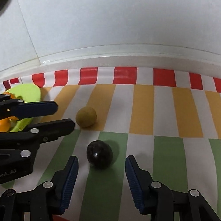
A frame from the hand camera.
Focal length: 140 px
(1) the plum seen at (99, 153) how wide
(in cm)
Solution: 3 cm.
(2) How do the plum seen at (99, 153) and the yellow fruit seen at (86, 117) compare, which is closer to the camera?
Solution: The plum.
